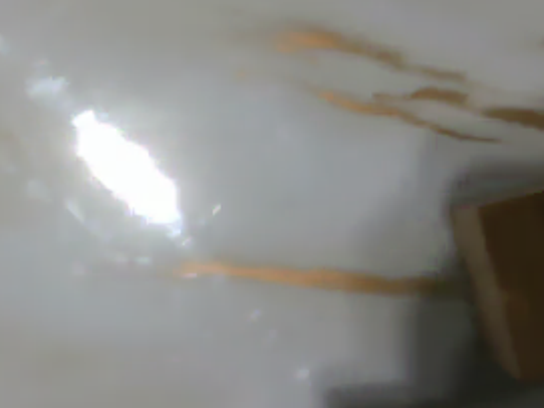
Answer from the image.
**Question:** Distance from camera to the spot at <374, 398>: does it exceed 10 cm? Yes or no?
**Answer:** yes

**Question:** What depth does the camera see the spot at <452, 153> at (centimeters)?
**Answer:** 28.6 cm

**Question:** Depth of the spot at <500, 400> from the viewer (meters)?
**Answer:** 0.287 m

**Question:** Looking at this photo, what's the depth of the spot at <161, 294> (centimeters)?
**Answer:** 28.9 cm

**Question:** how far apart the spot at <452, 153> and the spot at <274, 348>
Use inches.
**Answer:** 3.3 in

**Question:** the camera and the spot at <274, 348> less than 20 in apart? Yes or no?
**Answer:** yes

